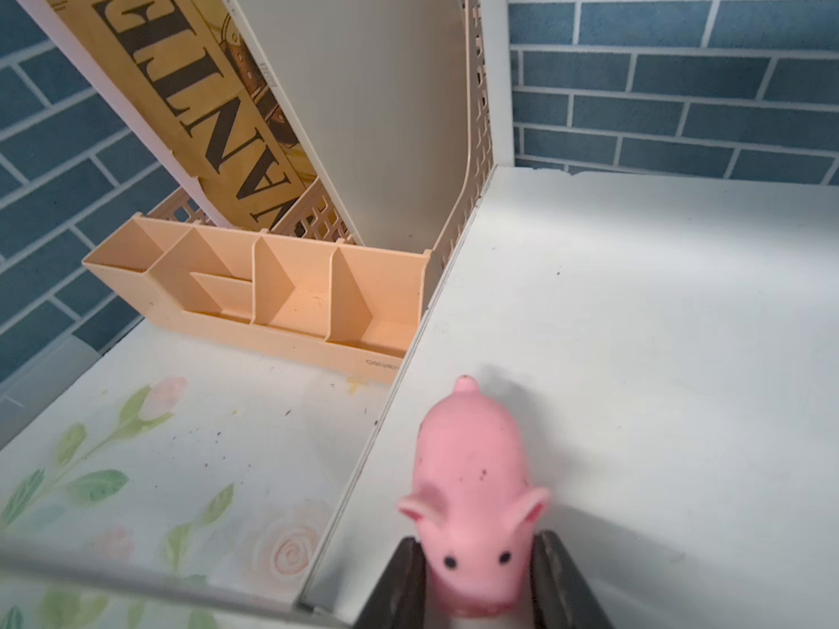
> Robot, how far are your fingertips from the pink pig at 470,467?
The fingertips are 2.7 centimetres from the pink pig at 470,467.
